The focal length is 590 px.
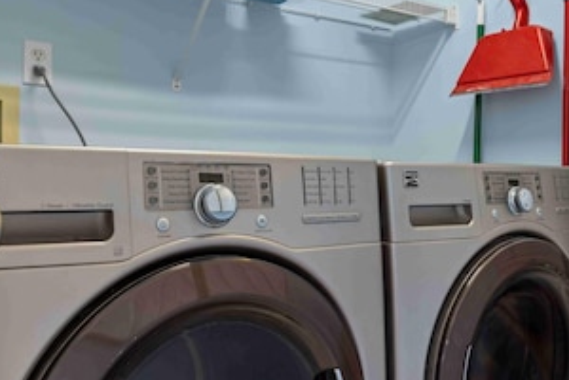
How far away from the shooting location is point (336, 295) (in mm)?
1000

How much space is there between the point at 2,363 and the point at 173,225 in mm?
265

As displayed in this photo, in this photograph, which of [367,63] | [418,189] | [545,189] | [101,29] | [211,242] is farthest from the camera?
[367,63]

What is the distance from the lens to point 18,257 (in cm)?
73

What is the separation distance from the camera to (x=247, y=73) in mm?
1943

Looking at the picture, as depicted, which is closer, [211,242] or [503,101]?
[211,242]

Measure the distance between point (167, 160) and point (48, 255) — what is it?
209 mm

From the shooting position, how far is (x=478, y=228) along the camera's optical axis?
121 cm

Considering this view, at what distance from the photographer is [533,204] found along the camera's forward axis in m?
1.34

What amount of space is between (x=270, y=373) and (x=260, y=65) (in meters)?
1.24

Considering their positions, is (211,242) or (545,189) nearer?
(211,242)

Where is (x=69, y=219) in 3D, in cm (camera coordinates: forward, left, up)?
(78, 28, -4)

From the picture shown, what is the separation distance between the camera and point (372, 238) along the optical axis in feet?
3.48

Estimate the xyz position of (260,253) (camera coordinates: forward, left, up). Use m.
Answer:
(0.93, 0.04, -0.10)

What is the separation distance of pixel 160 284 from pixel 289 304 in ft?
0.72

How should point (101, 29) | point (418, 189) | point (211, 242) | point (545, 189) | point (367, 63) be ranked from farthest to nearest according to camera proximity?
point (367, 63) → point (101, 29) → point (545, 189) → point (418, 189) → point (211, 242)

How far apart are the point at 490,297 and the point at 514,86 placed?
2.57 ft

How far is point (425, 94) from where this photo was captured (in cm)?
214

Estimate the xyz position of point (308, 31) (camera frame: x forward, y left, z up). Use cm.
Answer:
(206, -9, 56)

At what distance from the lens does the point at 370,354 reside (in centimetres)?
103

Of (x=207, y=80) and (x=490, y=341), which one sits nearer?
(x=490, y=341)

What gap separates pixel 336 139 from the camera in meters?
2.13

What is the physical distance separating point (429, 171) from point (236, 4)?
1.03 metres
